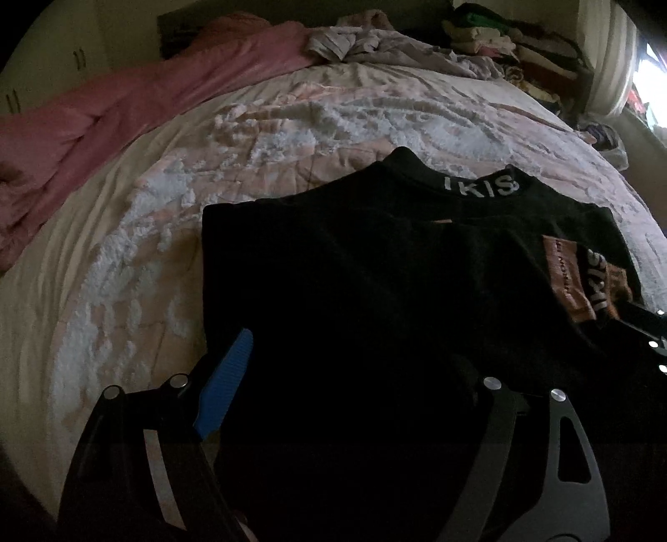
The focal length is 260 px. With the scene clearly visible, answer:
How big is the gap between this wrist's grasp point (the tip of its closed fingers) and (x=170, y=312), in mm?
105

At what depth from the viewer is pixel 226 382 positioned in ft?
0.259

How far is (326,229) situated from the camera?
0.134 meters

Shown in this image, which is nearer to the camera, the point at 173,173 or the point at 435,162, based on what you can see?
the point at 435,162

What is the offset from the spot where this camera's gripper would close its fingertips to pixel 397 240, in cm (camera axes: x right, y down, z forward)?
(3.5, -4.8, 0.5)

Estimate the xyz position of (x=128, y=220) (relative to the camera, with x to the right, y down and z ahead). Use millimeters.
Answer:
(-206, -45, 195)

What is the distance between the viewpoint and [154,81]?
0.422m

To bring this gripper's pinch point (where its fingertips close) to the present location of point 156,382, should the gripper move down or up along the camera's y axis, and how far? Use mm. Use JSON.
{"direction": "down", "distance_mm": 33}

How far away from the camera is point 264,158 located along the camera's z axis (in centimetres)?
24.3

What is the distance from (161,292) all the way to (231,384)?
0.108 metres

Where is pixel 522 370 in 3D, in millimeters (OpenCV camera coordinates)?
(98, 54, 98)

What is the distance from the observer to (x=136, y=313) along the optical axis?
0.141 meters

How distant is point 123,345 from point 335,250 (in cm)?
16.0

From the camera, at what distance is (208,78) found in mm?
476

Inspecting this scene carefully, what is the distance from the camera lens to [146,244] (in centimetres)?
17.3

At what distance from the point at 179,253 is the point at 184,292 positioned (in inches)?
1.34

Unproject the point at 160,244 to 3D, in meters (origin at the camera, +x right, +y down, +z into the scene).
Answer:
(-0.136, -0.017, 0.169)

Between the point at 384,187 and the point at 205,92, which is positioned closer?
the point at 384,187

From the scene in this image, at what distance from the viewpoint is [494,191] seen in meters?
0.181

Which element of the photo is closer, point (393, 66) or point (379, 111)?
point (379, 111)

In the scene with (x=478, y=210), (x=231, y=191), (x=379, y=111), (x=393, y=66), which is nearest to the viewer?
(x=478, y=210)

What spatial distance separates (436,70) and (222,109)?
64.9 centimetres

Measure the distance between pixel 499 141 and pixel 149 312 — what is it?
42.7 centimetres

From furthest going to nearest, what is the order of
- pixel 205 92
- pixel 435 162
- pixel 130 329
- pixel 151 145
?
1. pixel 205 92
2. pixel 151 145
3. pixel 435 162
4. pixel 130 329

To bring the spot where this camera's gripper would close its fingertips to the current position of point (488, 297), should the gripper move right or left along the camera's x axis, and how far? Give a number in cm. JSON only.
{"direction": "right", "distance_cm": 8.4}

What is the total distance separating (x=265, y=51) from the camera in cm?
53.6

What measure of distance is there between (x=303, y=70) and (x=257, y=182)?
638mm
